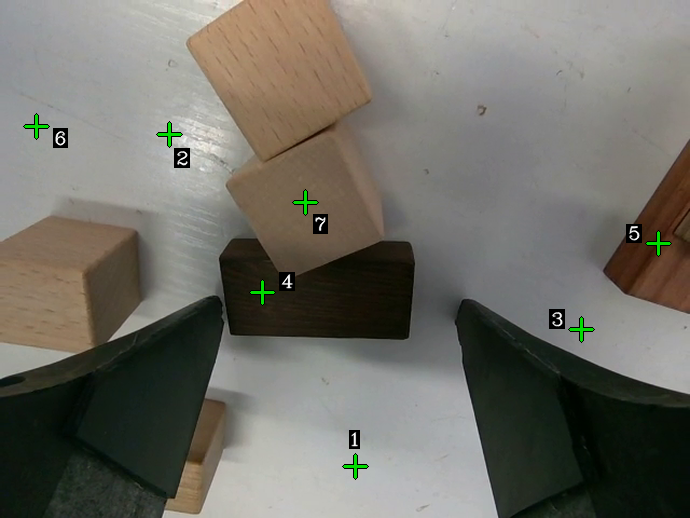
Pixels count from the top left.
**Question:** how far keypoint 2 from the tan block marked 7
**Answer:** 5.4 centimetres

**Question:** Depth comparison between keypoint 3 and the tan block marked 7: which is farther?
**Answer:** Keypoint 3

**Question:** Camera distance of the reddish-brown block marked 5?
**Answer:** 12.3 centimetres

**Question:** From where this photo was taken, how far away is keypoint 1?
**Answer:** 18.8 centimetres

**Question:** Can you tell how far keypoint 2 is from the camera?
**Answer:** 12.6 centimetres

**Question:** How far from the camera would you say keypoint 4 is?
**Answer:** 13.2 centimetres

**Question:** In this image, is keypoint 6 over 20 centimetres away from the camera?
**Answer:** No

